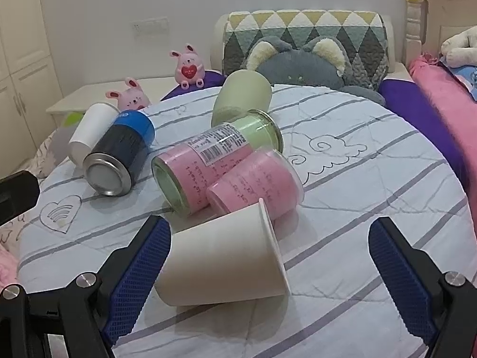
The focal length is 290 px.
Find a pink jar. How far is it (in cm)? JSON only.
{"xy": [257, 186], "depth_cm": 23.6}
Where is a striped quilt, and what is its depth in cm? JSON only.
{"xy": [345, 331], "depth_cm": 16.3}
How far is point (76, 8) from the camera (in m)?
1.365
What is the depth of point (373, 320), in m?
0.167
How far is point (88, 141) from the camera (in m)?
0.335
